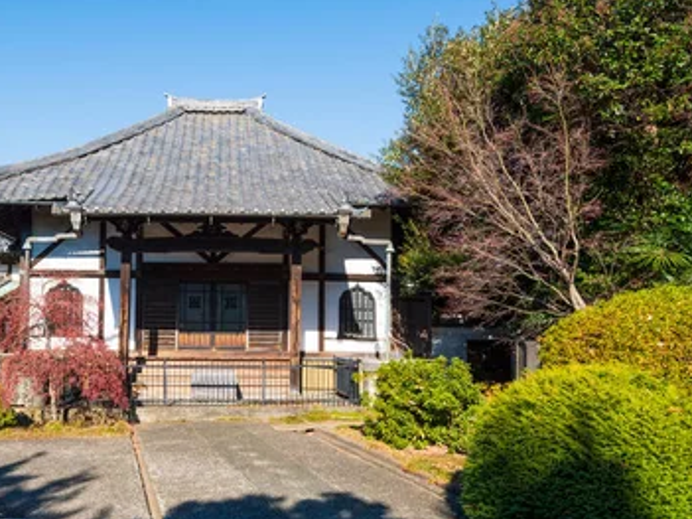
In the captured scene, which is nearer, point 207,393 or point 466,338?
point 207,393

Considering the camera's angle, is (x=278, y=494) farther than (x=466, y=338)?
No

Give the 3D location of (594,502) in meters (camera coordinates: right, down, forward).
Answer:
(1.68, 1.68, 4.29)

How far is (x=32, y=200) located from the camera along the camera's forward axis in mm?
12272

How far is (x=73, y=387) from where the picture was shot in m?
9.48

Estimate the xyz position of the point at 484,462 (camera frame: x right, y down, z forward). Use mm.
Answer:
(1113, 1678, 5013)

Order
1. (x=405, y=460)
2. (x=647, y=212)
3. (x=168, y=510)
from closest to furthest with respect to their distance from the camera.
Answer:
(x=168, y=510) < (x=405, y=460) < (x=647, y=212)

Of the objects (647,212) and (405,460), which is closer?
(405,460)

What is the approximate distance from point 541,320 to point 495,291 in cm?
84

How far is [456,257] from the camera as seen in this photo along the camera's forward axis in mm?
11742

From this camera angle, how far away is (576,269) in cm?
981

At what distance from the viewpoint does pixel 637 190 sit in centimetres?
974

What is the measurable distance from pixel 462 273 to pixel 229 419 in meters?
4.96

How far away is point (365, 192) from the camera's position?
1441 centimetres

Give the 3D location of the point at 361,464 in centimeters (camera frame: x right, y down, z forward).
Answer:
(20, 271, 780)

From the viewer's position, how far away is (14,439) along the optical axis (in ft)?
28.4

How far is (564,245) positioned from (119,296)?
9.53m

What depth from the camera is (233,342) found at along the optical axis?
563 inches

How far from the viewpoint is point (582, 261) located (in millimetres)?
10019

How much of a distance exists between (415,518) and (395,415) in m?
3.14

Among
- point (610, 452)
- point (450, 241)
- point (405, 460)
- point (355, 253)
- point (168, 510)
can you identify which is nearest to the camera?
point (610, 452)

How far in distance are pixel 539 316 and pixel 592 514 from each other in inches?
241

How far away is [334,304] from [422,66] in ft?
20.2
